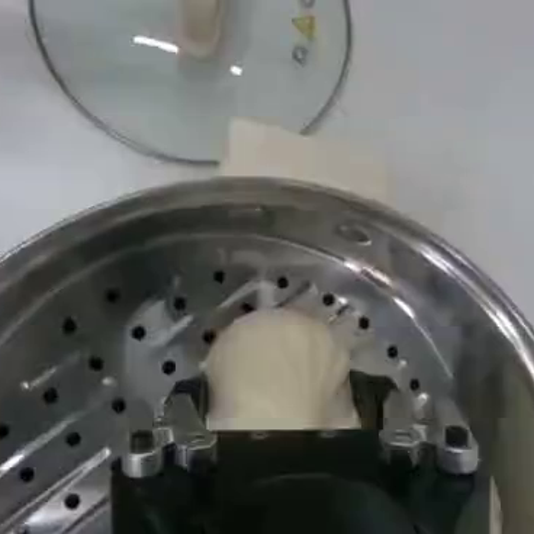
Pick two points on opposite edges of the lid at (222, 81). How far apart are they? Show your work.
True size ≈ 24.8 cm
Edge pixels: (58, 81), (343, 81)
Size in the image = 343 - 58 = 285 px
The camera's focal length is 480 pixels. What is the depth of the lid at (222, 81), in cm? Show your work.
Depth = focal length × true size / size in the image = 480 × 24.8 / 285 = 41.8 cm
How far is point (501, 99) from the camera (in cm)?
48.0
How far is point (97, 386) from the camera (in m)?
0.229
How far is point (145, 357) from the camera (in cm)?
23.6
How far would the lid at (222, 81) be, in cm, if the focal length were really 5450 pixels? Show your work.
Depth = focal length × true size / size in the image = 5450 × 24.8 / 285 = 474.2 cm
